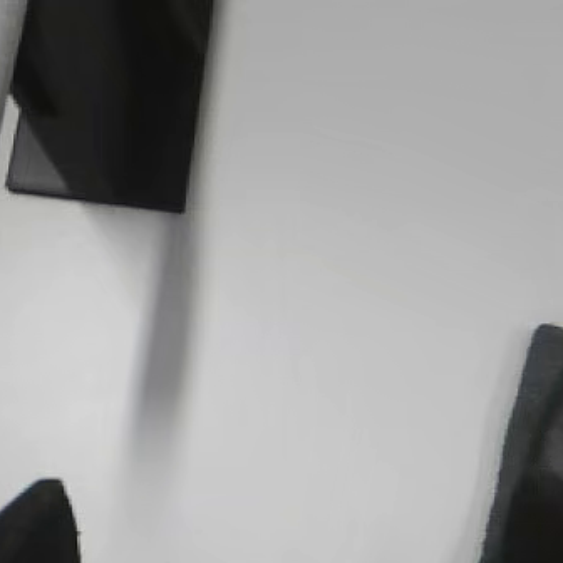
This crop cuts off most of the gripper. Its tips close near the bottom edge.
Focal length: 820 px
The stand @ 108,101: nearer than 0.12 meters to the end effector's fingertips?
No.

